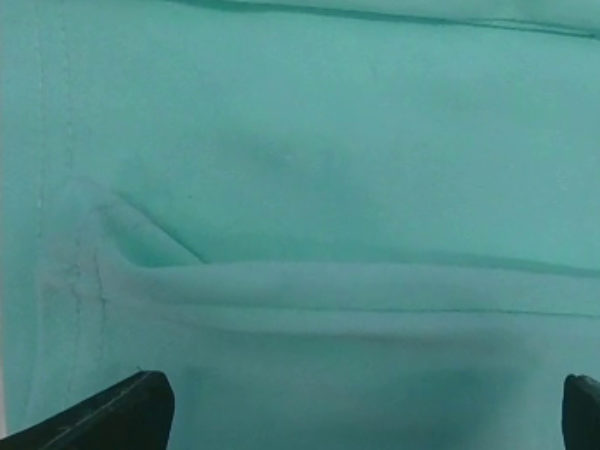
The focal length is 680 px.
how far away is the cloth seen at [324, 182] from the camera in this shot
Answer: 18.2 centimetres
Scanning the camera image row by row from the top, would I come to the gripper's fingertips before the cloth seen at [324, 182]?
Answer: no
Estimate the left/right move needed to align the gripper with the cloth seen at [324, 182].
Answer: left by 1.2 centimetres
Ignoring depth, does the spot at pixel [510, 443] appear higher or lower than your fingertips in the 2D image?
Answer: lower
